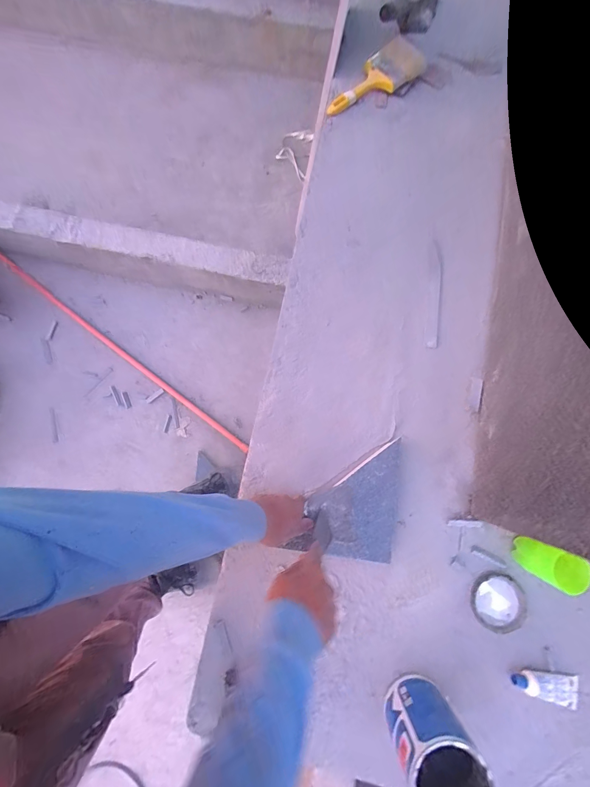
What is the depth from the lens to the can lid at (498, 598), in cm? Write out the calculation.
Edge pixels: (498, 571), (498, 633)
Actual size parallel to the image plane ≈ 10.3 cm
Size in the image = 633 − 571 = 62 px
Focal length ≈ 310 px
Depth = focal length × actual size / size in the image = 310 × 10.3 / 62 = 51.5 cm
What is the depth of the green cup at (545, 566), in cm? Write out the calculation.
Edge pixels: (510, 551), (589, 582)
Actual size parallel to the image plane ≈ 13.4 cm
Size in the image = √((589 − 510)² + (582 − 551)²) = 85 px
Depth = focal length × actual size / size in the image = 310 × 13.4 / 85 = 48.9 cm
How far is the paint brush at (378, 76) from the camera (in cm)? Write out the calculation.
Edge pixels: (329, 117), (416, 47)
Actual size parallel to the image plane ≈ 26.1 cm
Size in the image = √((416 − 329)² + (117 − 47)²) = 112 px
Depth = focal length × actual size / size in the image = 310 × 26.1 / 112 = 72.2 cm
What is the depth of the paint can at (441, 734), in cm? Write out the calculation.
Edge pixels: (406, 674), (455, 786)
Actual size parallel to the image plane ≈ 17.4 cm
Size in the image = √((455 − 406)² + (786 − 674)²) = 122 px
Depth = focal length × actual size / size in the image = 310 × 17.4 / 122 = 44.2 cm
